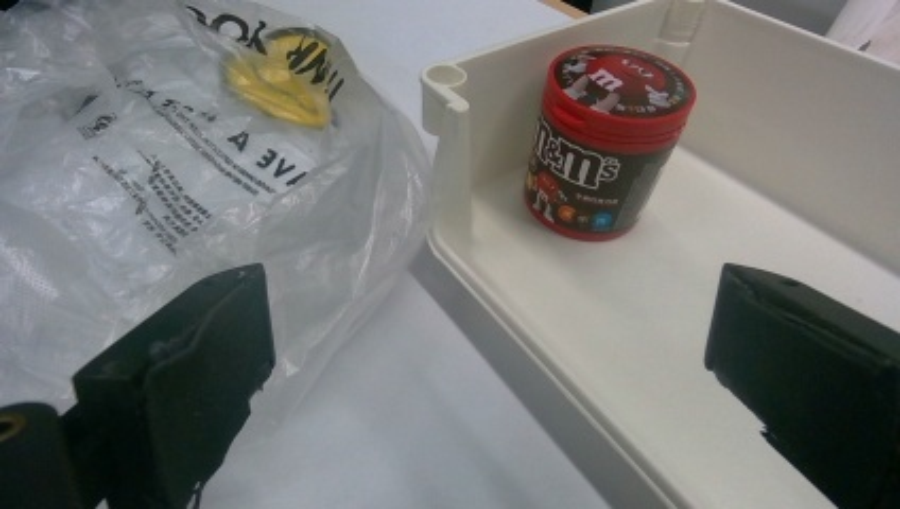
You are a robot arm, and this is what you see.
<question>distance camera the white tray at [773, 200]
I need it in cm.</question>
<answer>26.4 centimeters.</answer>
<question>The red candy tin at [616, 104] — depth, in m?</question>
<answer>0.187 meters.</answer>
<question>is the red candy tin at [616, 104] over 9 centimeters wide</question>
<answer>No.</answer>
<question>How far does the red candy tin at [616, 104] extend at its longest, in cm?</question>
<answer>9.1 centimeters.</answer>
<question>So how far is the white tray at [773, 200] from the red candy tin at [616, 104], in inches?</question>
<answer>5.7 inches.</answer>
